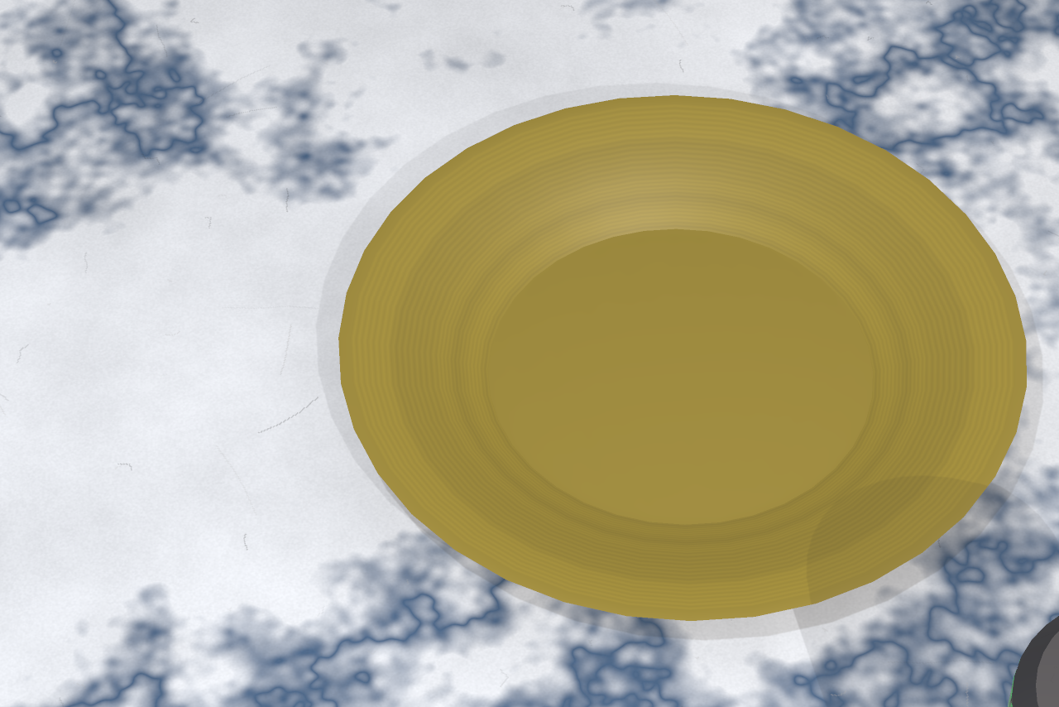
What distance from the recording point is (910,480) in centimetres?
77.8

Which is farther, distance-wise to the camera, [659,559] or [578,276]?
[578,276]

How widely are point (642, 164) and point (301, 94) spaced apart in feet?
0.34

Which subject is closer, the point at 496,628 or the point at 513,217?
the point at 496,628

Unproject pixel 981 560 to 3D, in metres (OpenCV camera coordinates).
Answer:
(0.113, 0.051, 0.777)

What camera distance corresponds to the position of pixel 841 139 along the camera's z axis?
84.8 centimetres

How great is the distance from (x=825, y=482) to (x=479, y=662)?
0.332 feet

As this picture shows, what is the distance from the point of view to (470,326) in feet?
2.68

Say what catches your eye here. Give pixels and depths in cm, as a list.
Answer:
- plate [682, 358]: 81.4 cm

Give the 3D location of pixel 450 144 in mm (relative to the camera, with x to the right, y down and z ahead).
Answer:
(-22, -58, 870)

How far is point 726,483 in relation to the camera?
78.8 centimetres

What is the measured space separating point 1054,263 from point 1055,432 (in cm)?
5.9

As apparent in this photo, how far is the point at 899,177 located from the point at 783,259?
0.04 m

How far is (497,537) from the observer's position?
764 mm

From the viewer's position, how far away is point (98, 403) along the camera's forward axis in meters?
0.81

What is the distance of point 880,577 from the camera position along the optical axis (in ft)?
2.54

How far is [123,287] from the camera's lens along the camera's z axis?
32.91 inches
